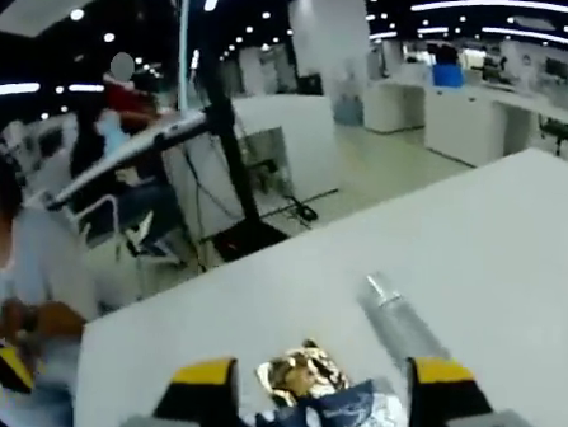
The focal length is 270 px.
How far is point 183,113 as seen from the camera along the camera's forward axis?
34.4cm

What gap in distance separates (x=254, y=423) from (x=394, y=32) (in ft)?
19.130

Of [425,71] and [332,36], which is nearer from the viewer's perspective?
[425,71]

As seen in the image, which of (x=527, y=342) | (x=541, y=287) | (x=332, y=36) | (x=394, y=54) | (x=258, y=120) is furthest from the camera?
(x=394, y=54)

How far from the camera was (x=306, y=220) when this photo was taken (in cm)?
185.2

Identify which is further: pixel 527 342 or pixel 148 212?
pixel 148 212

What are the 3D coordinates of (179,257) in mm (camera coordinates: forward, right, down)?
(1629, -685, 268)

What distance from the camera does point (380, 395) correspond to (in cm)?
15.8

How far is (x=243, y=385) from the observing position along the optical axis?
19.2 cm

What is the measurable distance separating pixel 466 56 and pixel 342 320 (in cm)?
544.6

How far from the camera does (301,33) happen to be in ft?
11.869

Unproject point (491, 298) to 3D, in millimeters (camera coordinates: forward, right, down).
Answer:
(201, 210, 83)

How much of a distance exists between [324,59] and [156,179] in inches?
138.66

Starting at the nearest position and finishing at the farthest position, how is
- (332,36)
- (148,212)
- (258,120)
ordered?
(148,212) → (258,120) → (332,36)

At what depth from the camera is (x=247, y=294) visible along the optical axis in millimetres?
290

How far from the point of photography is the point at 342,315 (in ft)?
0.780

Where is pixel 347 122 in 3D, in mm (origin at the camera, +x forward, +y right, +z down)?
(4193, 1016, -1542)

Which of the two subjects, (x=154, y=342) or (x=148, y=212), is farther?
(x=148, y=212)

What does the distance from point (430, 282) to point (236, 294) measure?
0.215 m

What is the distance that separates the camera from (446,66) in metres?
2.063

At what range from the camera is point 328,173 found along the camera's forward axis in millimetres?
2031

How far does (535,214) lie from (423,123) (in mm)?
3681

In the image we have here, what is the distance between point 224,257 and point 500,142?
2.599 meters
